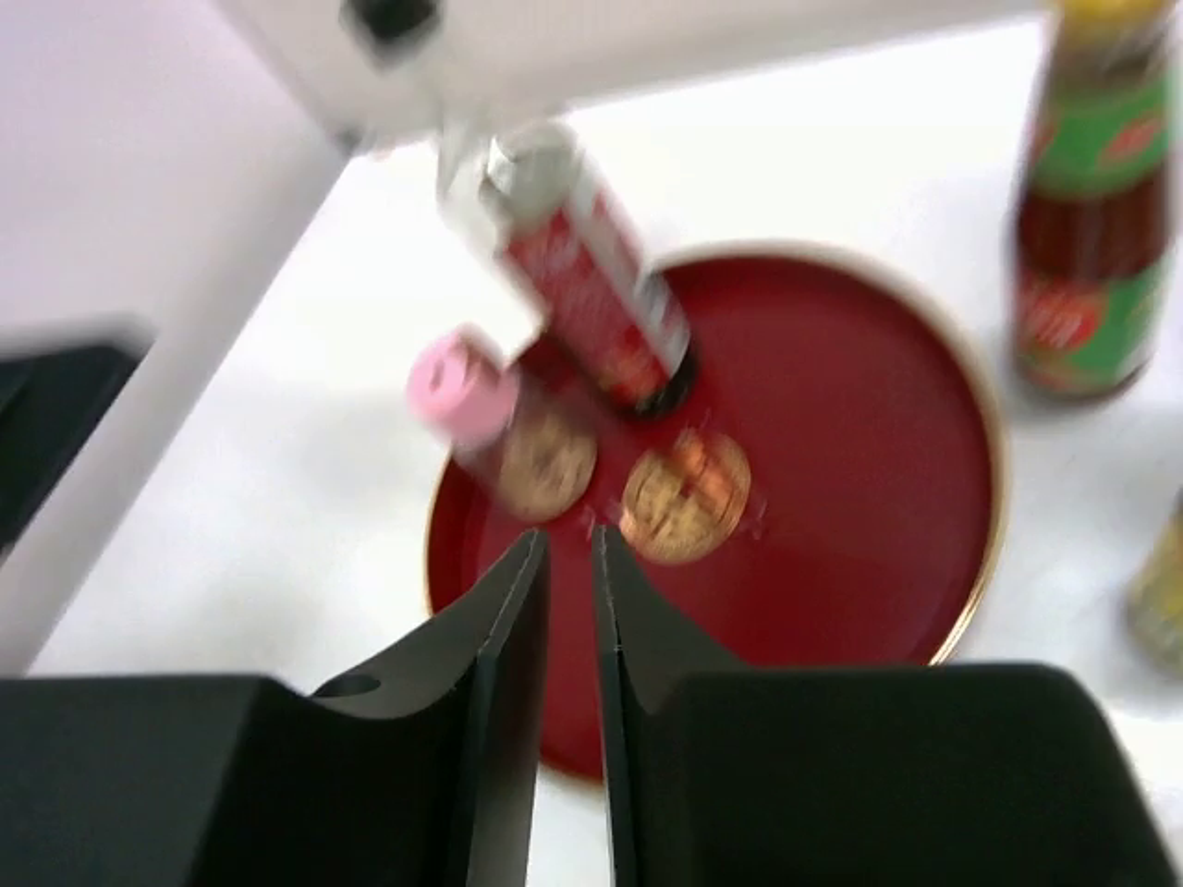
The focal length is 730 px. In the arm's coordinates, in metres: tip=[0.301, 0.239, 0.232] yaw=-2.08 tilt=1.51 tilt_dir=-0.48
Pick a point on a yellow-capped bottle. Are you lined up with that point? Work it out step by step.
Yellow-capped bottle: at (1095, 226)
Spot straight below the gripper: (808, 757)
Gap right in the image: about 0.146 m
Gap up in the image: about 0.125 m
Image right, in the arm's axes = (cos(yaw), sin(yaw)) = (cos(-2.08), sin(-2.08)) = (-0.487, -0.873)
Image up, in the arm's axes = (-sin(yaw), cos(yaw)) = (0.873, -0.487)
Move = gap right * image right + gap up * image up = 0.146 * (-0.487, -0.873) + 0.125 * (0.873, -0.487) = (0.038, -0.188) m
Target = tip + move = (0.301, 0.239) + (0.038, -0.188) = (0.339, 0.051) m
Distance to move = sqrt(0.038^2 + (-0.188)^2) = 0.192 m
Lined up (within 0.02 m)? 0.192 >= 0.02, so no
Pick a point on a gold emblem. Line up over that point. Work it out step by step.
Gold emblem: at (684, 503)
Spot straight below the gripper: (808, 757)
Gap right in the image: about -0.040 m
Gap up in the image: about 0.130 m
Image right, in the arm's axes = (cos(yaw), sin(yaw)) = (cos(-2.08), sin(-2.08)) = (-0.487, -0.873)
Image up, in the arm's axes = (-sin(yaw), cos(yaw)) = (0.873, -0.487)
Move = gap right * image right + gap up * image up = -0.040 * (-0.487, -0.873) + 0.130 * (0.873, -0.487) = (0.133, -0.028) m
Target = tip + move = (0.301, 0.239) + (0.133, -0.028) = (0.434, 0.211) m
Distance to move = sqrt(0.133^2 + (-0.028)^2) = 0.136 m
Lined up before moving (within 0.02 m)? 0.136 >= 0.02, so no
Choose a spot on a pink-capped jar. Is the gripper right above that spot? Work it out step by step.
Pink-capped jar: at (527, 451)
Spot straight below the gripper: (808, 757)
Gap right in the image: about -0.105 m
Gap up in the image: about 0.152 m
Image right, in the arm's axes = (cos(yaw), sin(yaw)) = (cos(-2.08), sin(-2.08)) = (-0.487, -0.873)
Image up, in the arm's axes = (-sin(yaw), cos(yaw)) = (0.873, -0.487)
Move = gap right * image right + gap up * image up = -0.105 * (-0.487, -0.873) + 0.152 * (0.873, -0.487) = (0.184, 0.018) m
Target = tip + move = (0.301, 0.239) + (0.184, 0.018) = (0.485, 0.257) m
Distance to move = sqrt(0.184^2 + 0.018^2) = 0.185 m
Lined up (within 0.02 m)? 0.185 >= 0.02, so no
